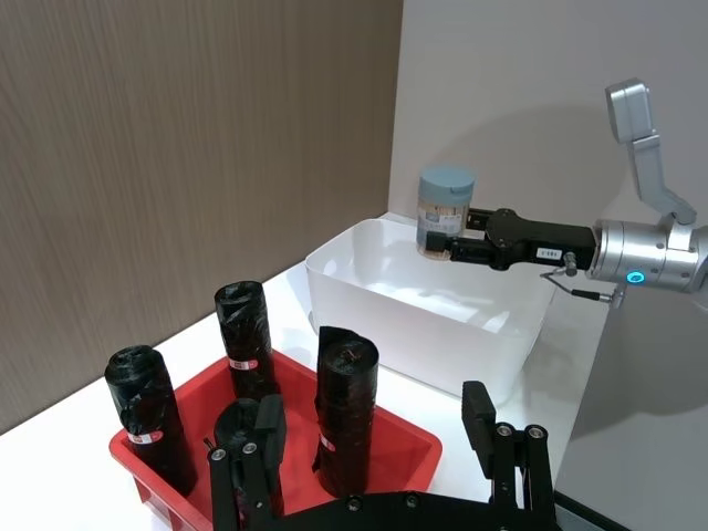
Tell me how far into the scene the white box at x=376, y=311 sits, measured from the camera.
Around 51.9 cm.

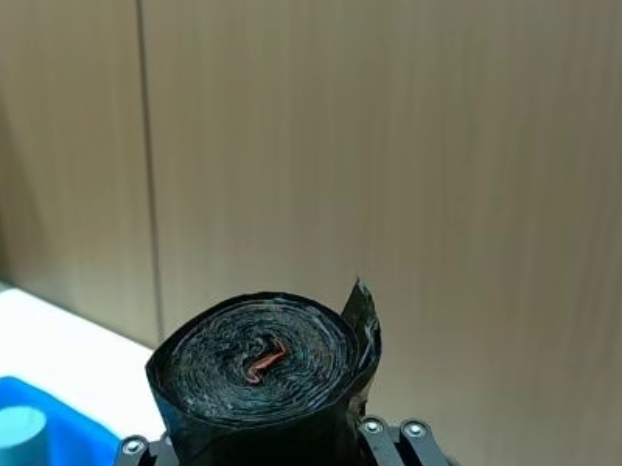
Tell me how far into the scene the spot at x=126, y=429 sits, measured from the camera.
Around 58.9 cm.

